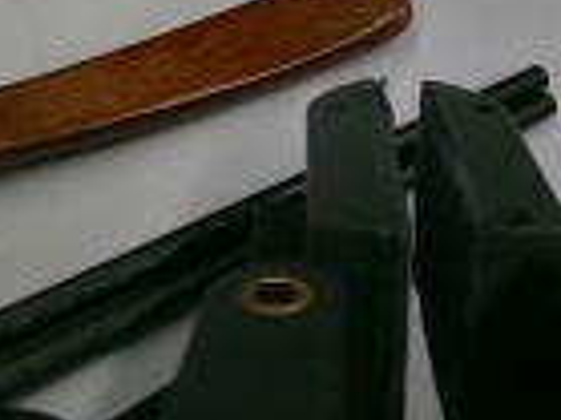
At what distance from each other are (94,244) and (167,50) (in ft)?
0.100

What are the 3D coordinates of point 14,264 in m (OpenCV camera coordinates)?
(-0.035, 0.007, 0.120)

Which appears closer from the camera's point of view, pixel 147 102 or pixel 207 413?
pixel 207 413

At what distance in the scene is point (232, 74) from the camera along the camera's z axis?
0.130m

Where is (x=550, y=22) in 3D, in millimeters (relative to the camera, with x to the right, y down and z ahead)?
(47, -33, 149)

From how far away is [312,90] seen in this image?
13.8cm

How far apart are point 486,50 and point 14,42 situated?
7.7cm

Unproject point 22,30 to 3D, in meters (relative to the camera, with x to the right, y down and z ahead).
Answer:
(-0.040, -0.028, 0.137)

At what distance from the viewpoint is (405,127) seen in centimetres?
13.3

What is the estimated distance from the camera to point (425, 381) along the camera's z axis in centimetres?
10.2

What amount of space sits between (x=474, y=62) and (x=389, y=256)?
3.07 inches

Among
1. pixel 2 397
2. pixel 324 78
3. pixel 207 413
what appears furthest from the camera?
pixel 324 78

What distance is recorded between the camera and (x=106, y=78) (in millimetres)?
126

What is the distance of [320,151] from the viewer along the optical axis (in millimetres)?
88

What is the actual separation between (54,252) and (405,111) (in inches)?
2.25

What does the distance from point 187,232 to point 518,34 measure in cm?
6.8

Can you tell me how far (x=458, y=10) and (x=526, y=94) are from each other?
2.0 cm

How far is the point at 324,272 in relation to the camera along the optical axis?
7.1cm

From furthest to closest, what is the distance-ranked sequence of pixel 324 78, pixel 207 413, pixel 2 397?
pixel 324 78 > pixel 2 397 > pixel 207 413

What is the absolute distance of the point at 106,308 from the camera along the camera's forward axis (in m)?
0.116

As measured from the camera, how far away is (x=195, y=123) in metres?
0.133

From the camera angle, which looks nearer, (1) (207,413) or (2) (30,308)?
(1) (207,413)
